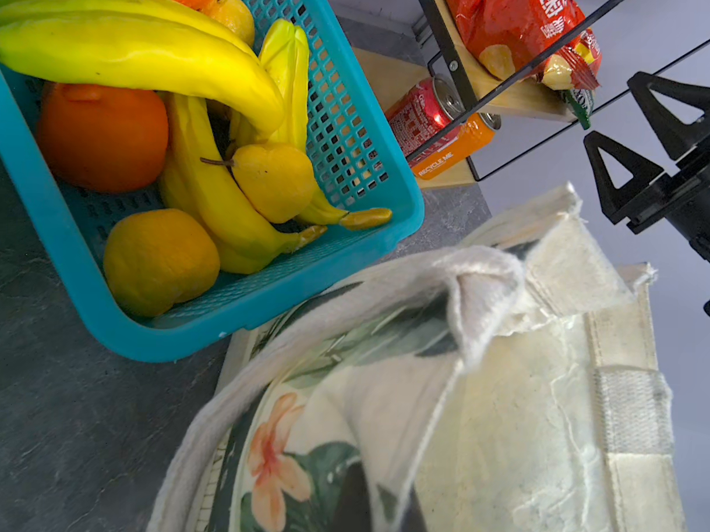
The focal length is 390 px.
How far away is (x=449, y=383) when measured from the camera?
3.20 inches

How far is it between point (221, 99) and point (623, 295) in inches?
9.38

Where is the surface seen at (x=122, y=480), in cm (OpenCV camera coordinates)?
(-14.2, 12.2, 24.5)

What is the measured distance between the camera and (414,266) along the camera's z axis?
11.1cm

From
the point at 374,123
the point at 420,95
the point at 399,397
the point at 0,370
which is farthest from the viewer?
the point at 420,95

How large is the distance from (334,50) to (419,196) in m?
0.143

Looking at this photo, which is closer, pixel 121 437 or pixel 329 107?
pixel 121 437

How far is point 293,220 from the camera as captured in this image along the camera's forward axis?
0.353m

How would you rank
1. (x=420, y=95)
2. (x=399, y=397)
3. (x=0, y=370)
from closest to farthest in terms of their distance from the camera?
1. (x=399, y=397)
2. (x=0, y=370)
3. (x=420, y=95)

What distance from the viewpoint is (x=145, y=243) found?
0.782ft

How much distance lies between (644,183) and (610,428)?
25.8 centimetres

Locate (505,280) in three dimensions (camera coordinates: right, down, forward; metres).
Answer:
(0.040, 0.004, 0.102)

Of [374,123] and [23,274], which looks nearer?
[23,274]

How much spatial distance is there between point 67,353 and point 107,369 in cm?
2.4

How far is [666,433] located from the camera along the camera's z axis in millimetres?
197

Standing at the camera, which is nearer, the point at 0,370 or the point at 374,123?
the point at 0,370

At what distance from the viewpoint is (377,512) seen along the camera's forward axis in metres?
0.071

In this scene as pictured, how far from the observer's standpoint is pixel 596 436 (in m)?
0.196

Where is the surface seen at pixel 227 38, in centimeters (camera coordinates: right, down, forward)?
(-7.9, -13.3, 24.6)

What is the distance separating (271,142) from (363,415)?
24.8cm

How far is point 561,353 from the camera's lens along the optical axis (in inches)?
7.82

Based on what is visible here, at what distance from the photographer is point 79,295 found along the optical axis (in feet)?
0.554

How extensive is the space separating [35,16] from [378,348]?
8.97 inches
